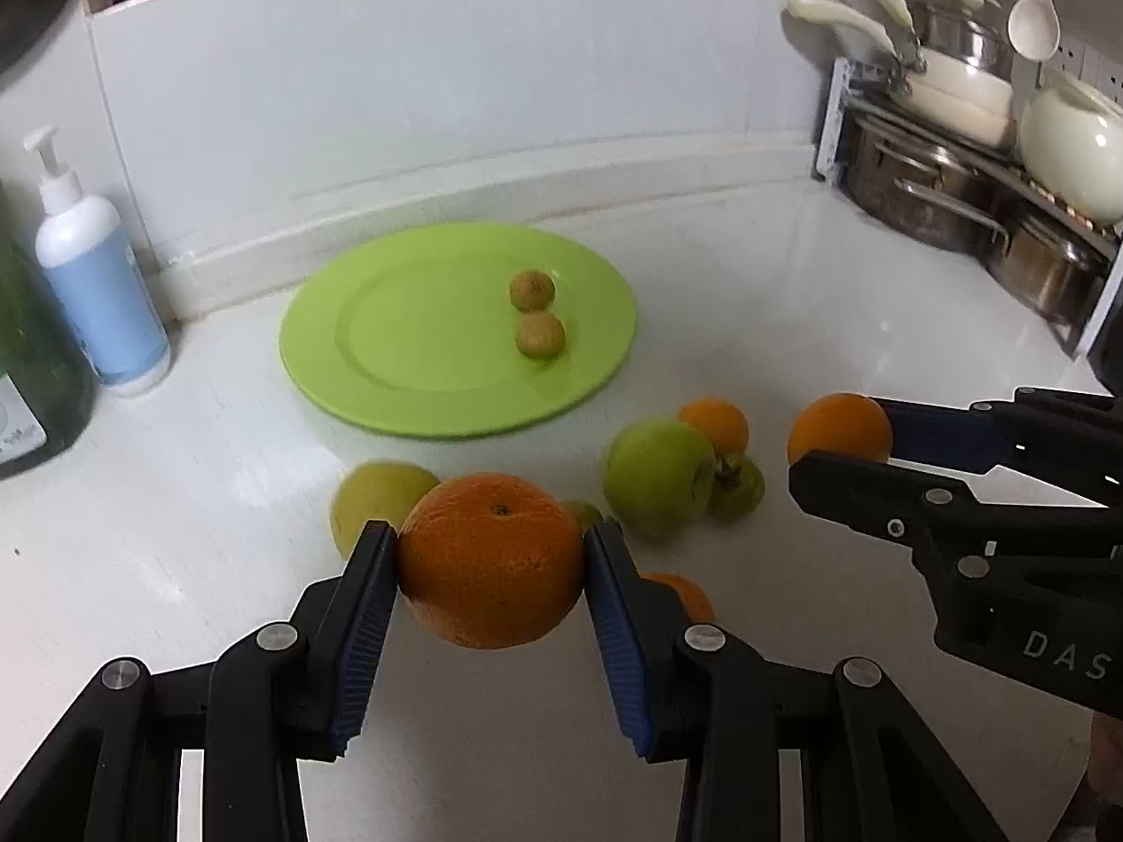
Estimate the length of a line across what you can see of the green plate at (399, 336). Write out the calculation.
Real size ≈ 21.3 cm
Edges: (280, 330), (634, 330)
Size in the image = 634 − 280 = 354 px
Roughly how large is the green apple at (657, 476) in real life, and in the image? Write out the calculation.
Real size ≈ 4.8 cm
Edges: (650, 537), (665, 420)
Size in the image = √((665 − 650)² + (537 − 420)²) = 118 px
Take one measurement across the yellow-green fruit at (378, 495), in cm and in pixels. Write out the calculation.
Real size ≈ 4.2 cm
Edges: (336, 546), (406, 463)
Size in the image = √((406 − 336)² + (546 − 463)²) = 109 px
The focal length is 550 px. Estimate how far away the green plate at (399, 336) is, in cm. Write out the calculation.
Depth = focal length × real size ÷ size in the image = 550 × 21.3 ÷ 354 = 33.1 cm
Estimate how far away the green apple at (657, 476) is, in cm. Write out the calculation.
Depth = focal length × real size ÷ size in the image = 550 × 4.8 ÷ 118 = 22.4 cm
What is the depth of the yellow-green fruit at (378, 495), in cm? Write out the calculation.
Depth = focal length × real size ÷ size in the image = 550 × 4.2 ÷ 109 = 21.2 cm
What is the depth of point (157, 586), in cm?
21.2
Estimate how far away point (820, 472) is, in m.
0.125
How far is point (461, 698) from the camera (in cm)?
18.0
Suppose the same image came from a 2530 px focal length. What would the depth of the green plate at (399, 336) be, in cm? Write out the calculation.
Depth = focal length × real size ÷ size in the image = 2530 × 21.3 ÷ 354 = 152.2 cm
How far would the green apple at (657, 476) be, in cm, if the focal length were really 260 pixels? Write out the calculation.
Depth = focal length × real size ÷ size in the image = 260 × 4.8 ÷ 118 = 10.6 cm
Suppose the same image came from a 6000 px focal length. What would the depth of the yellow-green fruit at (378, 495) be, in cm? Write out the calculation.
Depth = focal length × real size ÷ size in the image = 6000 × 4.2 ÷ 109 = 231.2 cm
